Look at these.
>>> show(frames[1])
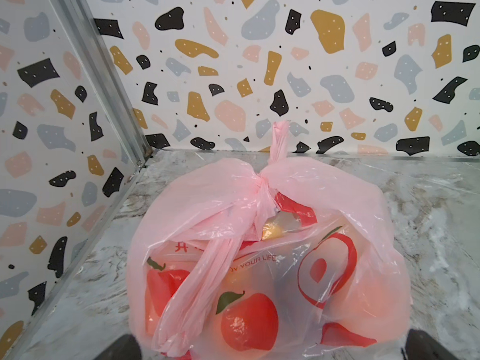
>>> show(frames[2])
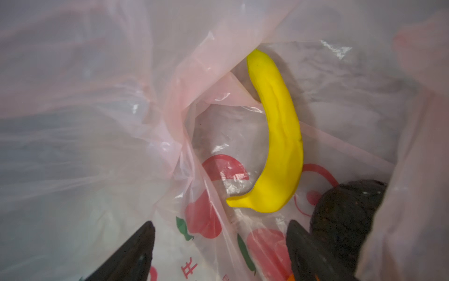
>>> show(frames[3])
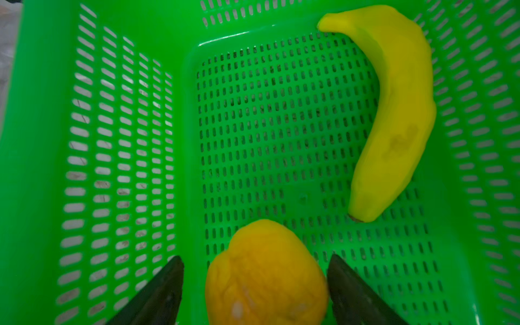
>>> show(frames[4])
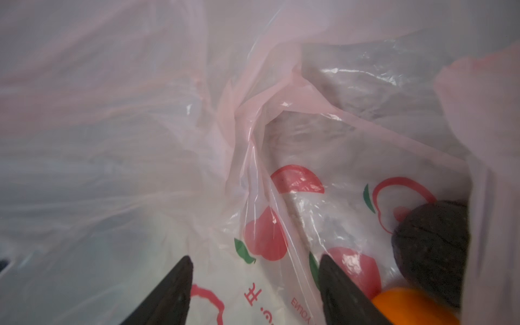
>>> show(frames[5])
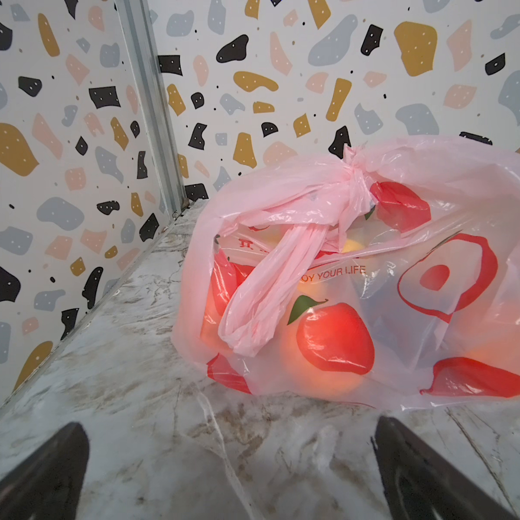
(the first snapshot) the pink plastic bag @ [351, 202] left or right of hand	right
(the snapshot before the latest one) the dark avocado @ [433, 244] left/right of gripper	right
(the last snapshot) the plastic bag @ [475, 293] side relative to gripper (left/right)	right
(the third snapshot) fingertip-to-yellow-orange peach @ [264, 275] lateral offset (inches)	right by 0.2
